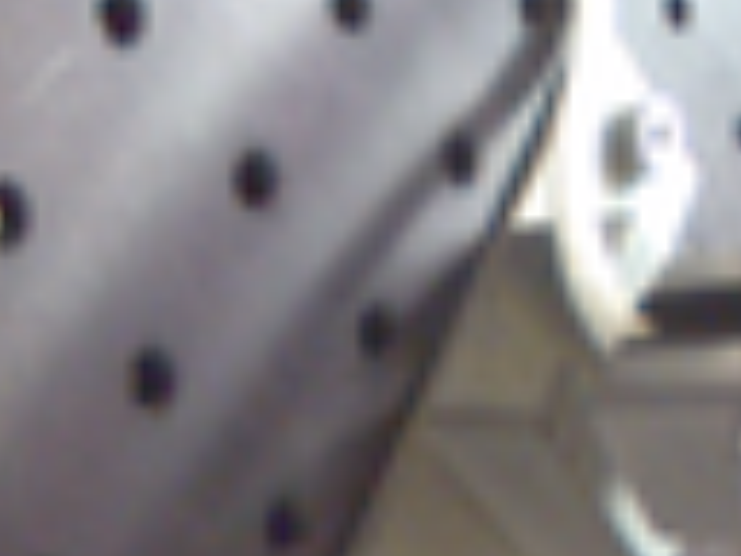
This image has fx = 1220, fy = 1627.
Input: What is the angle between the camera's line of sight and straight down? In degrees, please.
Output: 35 deg
